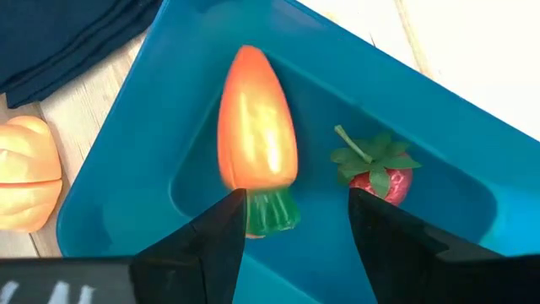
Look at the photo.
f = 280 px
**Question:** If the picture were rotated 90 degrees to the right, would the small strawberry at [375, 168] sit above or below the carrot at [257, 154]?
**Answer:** below

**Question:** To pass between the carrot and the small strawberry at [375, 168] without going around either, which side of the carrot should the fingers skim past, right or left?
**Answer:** right

